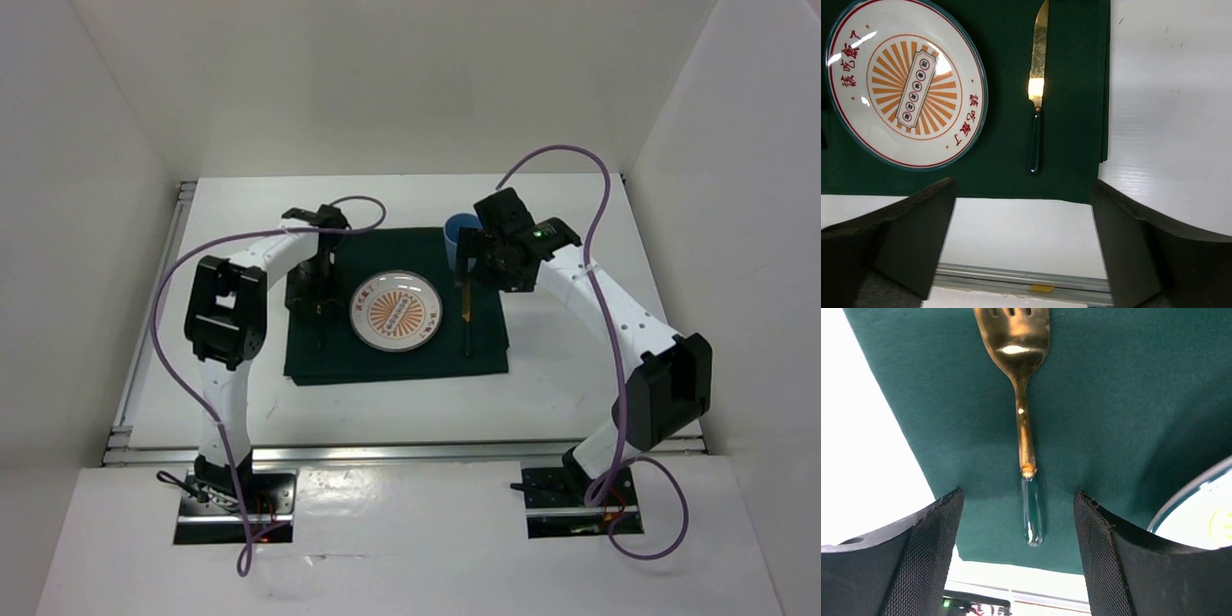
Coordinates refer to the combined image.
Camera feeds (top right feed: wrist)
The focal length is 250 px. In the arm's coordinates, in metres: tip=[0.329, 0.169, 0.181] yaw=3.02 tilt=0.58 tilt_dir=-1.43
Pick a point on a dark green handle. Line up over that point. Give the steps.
Dark green handle: pixel (1036, 142)
Where the gripper would land: (1051, 127)
Gap right in the image ≈ -0.017 m
Gap up in the image ≈ -0.018 m
Image right, in the arm's axes = (cos(yaw), sin(yaw)) = (cos(3.02), sin(3.02)) = (-0.993, 0.121)
Image up, in the arm's axes = (-sin(yaw), cos(yaw)) = (-0.121, -0.993)
Move = gap right × image right + gap up × image up = -0.017 × (-0.993, 0.121) + (-0.018) × (-0.121, -0.993) = (0.019, 0.016) m
Target = tip + move = (0.329, 0.169) + (0.019, 0.016) = (0.348, 0.185) m
Distance to move = √(0.019² + 0.016²) = 0.025 m
Lined up to begin with (within 0.02 m)? 0.025 ≥ 0.02, so no
